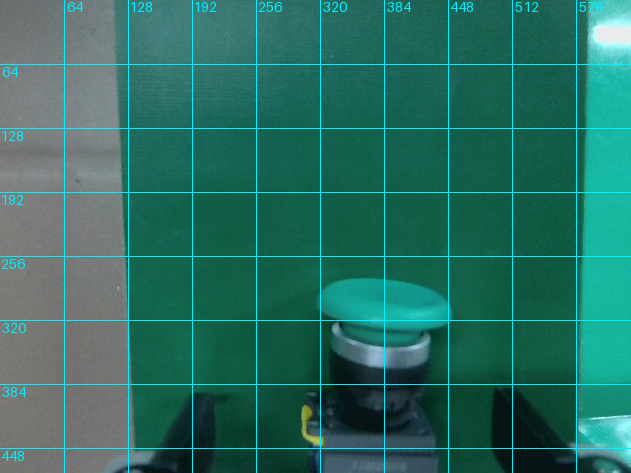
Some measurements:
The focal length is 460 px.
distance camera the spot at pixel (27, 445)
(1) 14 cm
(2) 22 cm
2

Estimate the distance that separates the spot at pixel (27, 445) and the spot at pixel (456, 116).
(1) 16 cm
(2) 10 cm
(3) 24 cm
3

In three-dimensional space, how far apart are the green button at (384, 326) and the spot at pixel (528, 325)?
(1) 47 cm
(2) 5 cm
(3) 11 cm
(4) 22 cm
2

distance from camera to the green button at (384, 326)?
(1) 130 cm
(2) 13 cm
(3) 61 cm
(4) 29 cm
2

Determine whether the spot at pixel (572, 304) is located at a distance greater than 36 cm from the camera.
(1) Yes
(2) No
2

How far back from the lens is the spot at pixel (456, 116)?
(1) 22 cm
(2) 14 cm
2

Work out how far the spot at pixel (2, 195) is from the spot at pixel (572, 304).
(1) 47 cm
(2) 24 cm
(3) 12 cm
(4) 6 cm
2

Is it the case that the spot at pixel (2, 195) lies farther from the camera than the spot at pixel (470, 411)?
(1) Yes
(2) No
1

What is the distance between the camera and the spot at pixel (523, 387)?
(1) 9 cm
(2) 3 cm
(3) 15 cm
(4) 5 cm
3

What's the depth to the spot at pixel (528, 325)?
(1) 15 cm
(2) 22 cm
1

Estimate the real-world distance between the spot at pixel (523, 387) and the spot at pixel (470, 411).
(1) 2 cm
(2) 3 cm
1

